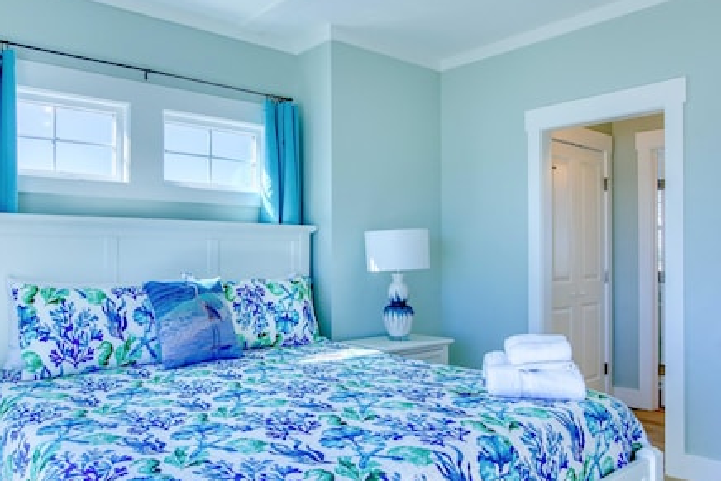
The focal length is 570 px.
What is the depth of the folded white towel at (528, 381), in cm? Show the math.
Endpoints: (484, 381), (584, 381)
Actual size ≈ 34.0 cm
Size in pixels = 584 - 484 = 100 px
Depth = focal length × actual size / size in pixels = 570 × 34.0 / 100 = 193.8 cm
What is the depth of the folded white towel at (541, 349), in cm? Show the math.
Endpoints: (503, 350), (571, 346)
Actual size ≈ 23.9 cm
Size in pixels = √((571 - 503)² + (350 - 346)²) = 68 px
Depth = focal length × actual size / size in pixels = 570 × 23.9 / 68 = 200.3 cm
